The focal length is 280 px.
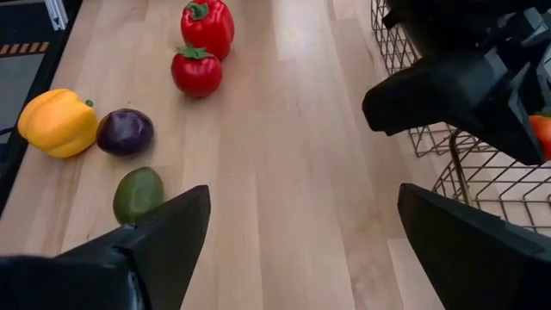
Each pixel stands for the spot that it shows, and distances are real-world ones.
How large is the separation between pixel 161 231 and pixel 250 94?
0.369 m

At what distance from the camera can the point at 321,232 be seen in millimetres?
321

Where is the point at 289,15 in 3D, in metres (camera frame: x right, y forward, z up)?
(0.029, 0.504, 0.251)

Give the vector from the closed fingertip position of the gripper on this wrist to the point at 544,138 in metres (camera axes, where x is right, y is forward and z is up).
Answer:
(0.183, 0.088, 0.030)

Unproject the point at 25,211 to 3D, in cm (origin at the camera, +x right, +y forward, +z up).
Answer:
(-32.0, 35.6, -7.3)

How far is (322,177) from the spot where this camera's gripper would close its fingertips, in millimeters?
247

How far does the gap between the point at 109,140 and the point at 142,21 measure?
0.302 metres

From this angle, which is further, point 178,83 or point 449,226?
point 178,83

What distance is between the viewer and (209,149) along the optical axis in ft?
1.250

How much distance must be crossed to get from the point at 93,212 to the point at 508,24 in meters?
0.443

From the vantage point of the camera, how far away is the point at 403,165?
35.3cm

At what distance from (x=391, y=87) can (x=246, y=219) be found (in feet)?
0.746

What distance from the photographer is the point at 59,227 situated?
1.130ft

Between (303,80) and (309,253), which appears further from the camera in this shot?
(303,80)

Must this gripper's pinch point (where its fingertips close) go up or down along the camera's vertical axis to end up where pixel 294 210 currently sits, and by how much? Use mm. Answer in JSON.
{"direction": "down", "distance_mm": 48}

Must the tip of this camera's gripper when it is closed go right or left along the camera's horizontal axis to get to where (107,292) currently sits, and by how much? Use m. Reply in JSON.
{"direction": "left", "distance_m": 0.041}

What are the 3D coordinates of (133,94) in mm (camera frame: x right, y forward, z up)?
(-221, 439, 95)

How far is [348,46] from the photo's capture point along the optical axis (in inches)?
17.94

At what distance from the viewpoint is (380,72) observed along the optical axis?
424 millimetres

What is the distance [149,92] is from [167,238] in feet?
1.375

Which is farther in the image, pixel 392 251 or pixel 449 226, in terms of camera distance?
pixel 392 251

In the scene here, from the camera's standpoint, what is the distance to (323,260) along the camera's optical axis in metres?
0.308

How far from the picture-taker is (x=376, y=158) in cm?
36.0

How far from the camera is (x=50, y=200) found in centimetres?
36.1

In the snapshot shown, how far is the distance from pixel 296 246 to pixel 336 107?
20.1 centimetres

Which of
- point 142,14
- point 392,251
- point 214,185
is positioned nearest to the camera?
point 392,251

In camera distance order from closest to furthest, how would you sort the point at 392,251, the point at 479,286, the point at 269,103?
1. the point at 479,286
2. the point at 392,251
3. the point at 269,103
